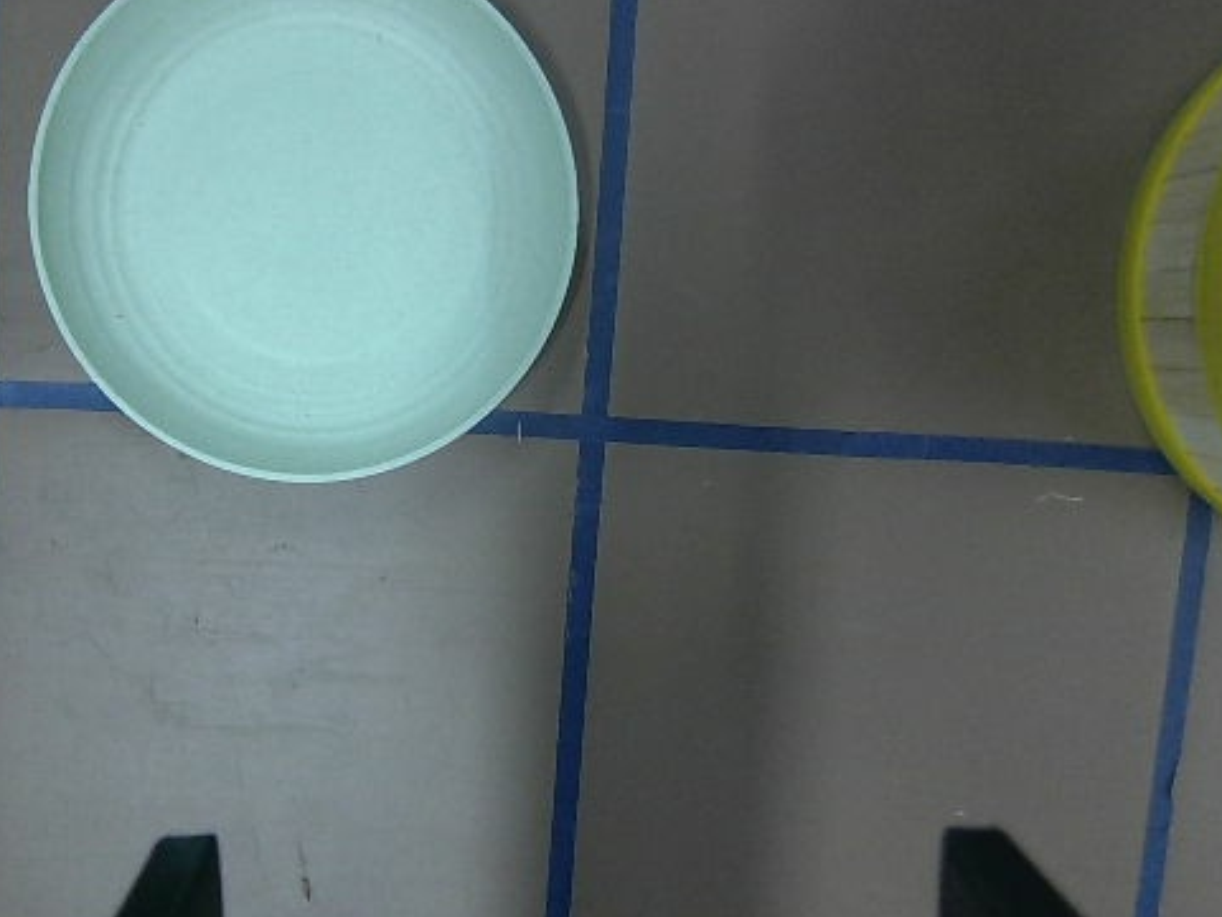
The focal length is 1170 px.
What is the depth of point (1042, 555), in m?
0.467
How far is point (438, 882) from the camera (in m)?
0.482
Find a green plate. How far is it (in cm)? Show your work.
Location: (303, 179)
Edge pixels: (31, 203), (575, 203)
Size in pixels = 575 - 31 = 544 px
True size ≈ 20.0 cm
Depth = focal length * true size / size in pixels = 1170 * 20.0 / 544 = 43.0 cm
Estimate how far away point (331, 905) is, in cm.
48.4
